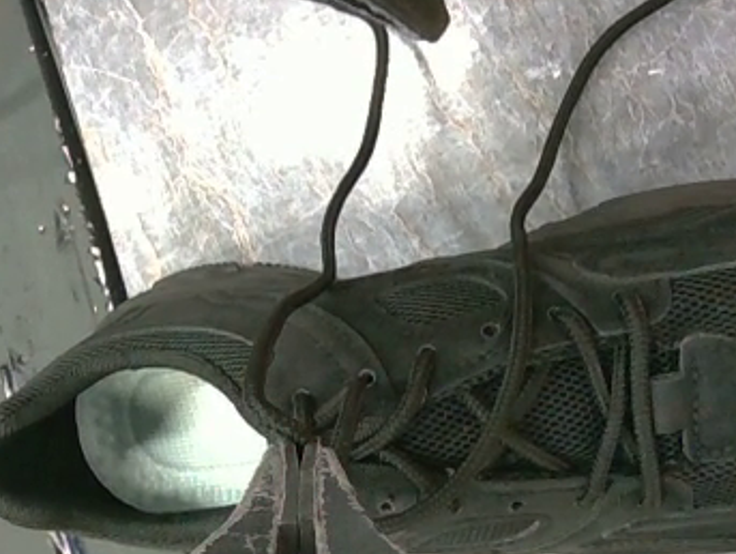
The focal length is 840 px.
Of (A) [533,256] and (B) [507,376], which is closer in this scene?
(B) [507,376]

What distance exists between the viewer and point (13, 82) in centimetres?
34.4

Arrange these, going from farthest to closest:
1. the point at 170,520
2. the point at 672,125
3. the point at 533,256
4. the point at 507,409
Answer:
the point at 672,125 > the point at 170,520 > the point at 533,256 > the point at 507,409

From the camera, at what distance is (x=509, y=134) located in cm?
27.2

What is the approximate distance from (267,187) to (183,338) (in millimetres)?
99

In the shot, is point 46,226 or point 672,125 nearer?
point 672,125

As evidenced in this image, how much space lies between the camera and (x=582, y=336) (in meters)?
0.186

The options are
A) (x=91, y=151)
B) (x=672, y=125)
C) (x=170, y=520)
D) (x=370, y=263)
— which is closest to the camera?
(x=170, y=520)

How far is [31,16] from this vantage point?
0.340m

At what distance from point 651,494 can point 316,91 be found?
17.5 centimetres

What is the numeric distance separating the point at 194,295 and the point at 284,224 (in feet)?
0.221

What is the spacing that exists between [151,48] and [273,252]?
0.091 meters

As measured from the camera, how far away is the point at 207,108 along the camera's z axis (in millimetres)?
312

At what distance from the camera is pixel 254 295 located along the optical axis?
23.2cm

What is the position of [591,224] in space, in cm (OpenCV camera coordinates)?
(5.9, -1.4, 22.9)

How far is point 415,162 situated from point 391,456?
127 mm

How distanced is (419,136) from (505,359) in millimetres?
117

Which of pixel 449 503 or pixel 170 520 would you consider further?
pixel 170 520

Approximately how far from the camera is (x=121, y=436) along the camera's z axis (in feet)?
0.901

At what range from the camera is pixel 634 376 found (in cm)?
18.4

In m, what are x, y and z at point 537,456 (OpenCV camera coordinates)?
(0.037, 0.040, 0.185)

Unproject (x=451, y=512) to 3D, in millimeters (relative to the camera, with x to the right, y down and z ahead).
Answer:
(19, 54, 190)

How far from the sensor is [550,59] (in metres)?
0.266
